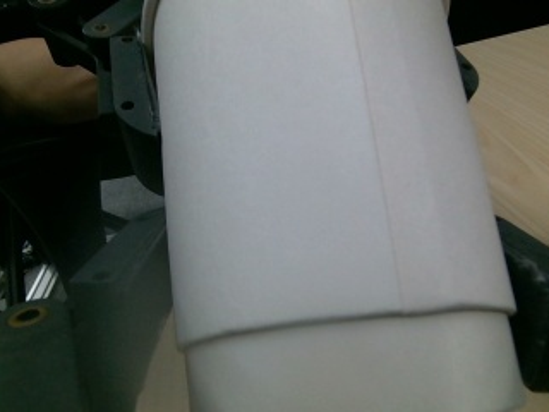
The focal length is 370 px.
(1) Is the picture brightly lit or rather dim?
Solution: Rather dim
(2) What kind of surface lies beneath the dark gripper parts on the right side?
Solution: A light wood-look surface
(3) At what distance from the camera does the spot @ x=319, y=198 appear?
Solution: 53 mm
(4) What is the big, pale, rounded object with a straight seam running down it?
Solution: It looks like a white paper cup or a similar tube-shaped container.
